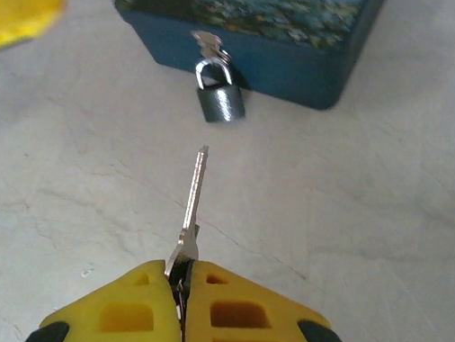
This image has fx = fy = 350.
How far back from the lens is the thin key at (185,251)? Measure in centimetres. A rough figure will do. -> 9 centimetres
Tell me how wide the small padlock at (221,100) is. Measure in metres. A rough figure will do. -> 0.03 metres
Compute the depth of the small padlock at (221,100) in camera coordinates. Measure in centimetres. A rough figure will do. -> 26 centimetres
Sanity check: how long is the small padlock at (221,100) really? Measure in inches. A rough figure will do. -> 2 inches
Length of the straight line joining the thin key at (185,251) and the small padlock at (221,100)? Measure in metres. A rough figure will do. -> 0.19 metres
